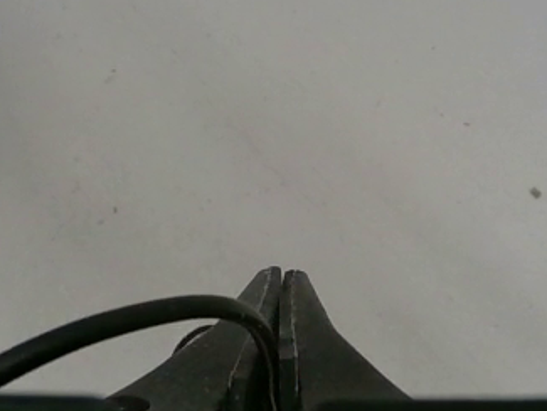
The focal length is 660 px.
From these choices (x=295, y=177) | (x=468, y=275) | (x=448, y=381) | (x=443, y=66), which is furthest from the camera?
(x=443, y=66)

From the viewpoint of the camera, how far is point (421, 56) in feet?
1.294

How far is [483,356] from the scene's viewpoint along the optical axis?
325 millimetres

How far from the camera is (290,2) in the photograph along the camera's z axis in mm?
411

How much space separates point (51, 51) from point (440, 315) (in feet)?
0.889

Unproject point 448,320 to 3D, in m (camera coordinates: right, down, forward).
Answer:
(0.090, 0.059, 0.332)

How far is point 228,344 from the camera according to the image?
3.93 inches

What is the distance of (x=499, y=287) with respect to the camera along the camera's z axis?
0.339 meters

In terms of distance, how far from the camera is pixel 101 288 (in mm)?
342

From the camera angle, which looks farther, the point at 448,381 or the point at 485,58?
the point at 485,58

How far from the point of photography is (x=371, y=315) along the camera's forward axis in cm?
33.4

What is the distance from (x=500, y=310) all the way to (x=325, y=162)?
12.3 centimetres

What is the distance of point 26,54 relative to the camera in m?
0.399

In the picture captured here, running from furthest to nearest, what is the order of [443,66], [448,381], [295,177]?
[443,66] > [295,177] > [448,381]

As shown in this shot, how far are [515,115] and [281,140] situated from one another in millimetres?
138

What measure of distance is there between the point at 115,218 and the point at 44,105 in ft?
0.276

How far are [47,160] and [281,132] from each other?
0.131 metres

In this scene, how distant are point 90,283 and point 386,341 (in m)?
0.154

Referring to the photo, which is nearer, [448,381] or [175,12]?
[448,381]

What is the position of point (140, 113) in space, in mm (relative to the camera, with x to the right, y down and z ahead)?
(-75, -52, 382)

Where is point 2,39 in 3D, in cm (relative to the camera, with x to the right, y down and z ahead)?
(-16.2, -9.9, 40.3)

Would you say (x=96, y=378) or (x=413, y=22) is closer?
(x=96, y=378)

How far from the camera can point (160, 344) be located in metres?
0.331
